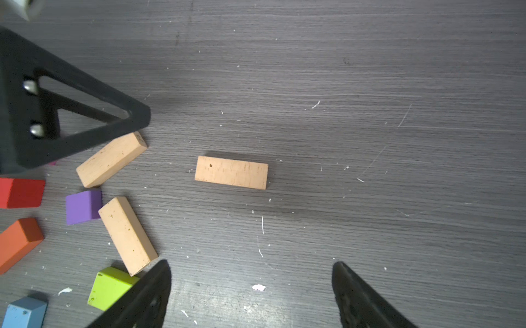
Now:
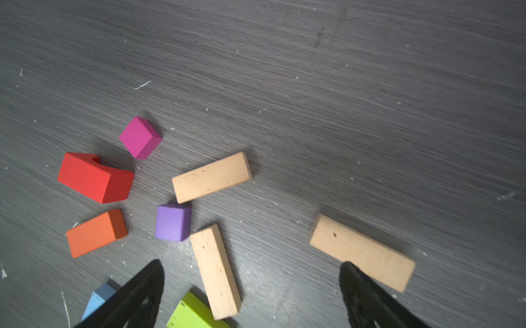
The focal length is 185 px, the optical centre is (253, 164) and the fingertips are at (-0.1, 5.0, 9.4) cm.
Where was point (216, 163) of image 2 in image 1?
[111, 143]
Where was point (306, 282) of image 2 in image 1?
[206, 216]
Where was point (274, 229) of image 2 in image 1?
[173, 183]
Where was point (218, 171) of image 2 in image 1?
[113, 148]
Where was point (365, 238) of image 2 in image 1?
[232, 160]
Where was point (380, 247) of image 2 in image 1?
[243, 162]
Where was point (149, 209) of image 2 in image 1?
[63, 207]
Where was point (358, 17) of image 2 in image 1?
[200, 20]
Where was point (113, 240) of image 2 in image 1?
[26, 246]
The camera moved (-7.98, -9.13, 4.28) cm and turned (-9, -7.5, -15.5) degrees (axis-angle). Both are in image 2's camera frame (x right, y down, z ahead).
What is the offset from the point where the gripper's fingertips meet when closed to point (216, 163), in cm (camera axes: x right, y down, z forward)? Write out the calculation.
Same point in image 1: (111, 143)
Lens distortion: small
Corrected for the turn = (111, 143) rotated by (9, 7.5, 15.5) degrees = (155, 83)
Shift in y = 83 - 163 = -80 px
Pixels from centre = 83 - 164 = -81 px
Depth = (focal length × move down - pixels from centre × move ahead) / shift = (185 × (-9.13) - (-81) × 4.28) / (-80) = (-1689.05 - (-346.68)) / (-80) = -1342.37 / (-80) = 16.8 cm
Right of the camera = (x - centre x) × depth / focal length = (216 - 253) × 16.8 / 185 = -3.4 cm
Down from the camera = (y - centre y) × depth / focal length = (163 - 164) × 16.8 / 185 = -0.1 cm
From the fingertips = (right, down, depth) - fingertips = (-3.4, -0.1, 16.8) - (-0.1, 5.0, 9.4) = (-3.3, -5.1, 7.4) cm
Would closing now pinch that exact spot? no
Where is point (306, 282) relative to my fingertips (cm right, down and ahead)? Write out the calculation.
Same point in image 1: (206, 216)
Lens distortion: small
Corrected for the turn = (206, 216) rotated by (9, 7.5, 15.5) degrees = (224, 175)
Shift in y = 175 - 282 = -107 px
Pixels from centre = 175 - 164 = 11 px
Depth = (focal length × move down - pixels from centre × move ahead) / shift = (185 × (-9.13) - 11 × 4.28) / (-107) = (-1689.05 - 47.08) / (-107) = -1736.13 / (-107) = 16.2 cm
Right of the camera ≈ 4.8 cm
Down from the camera ≈ 9.7 cm
From the fingertips = (right, down, depth) - fingertips = (4.8, 9.7, 16.2) - (-0.1, 5.0, 9.4) = (4.9, 4.7, 6.8) cm
Would closing now pinch that exact spot? no
